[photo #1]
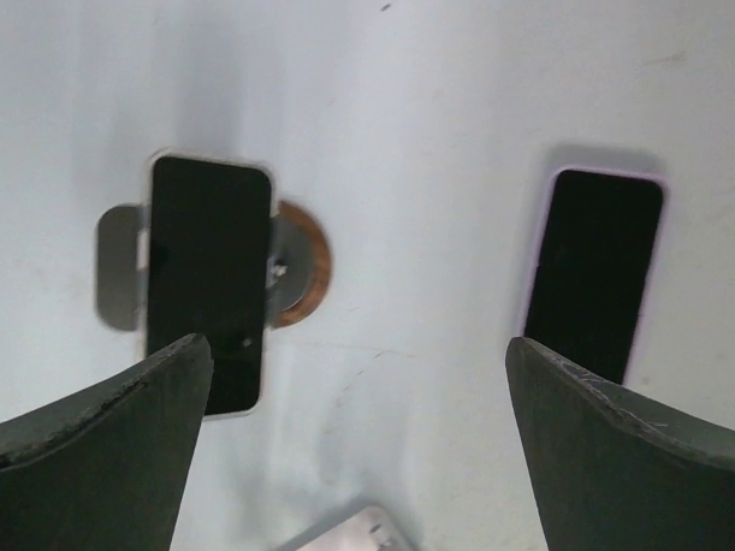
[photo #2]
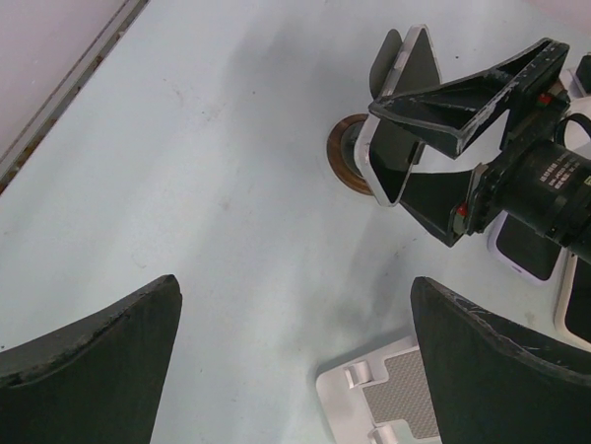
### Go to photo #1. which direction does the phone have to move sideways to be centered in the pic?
Left.

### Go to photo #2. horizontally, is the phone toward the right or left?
Right.

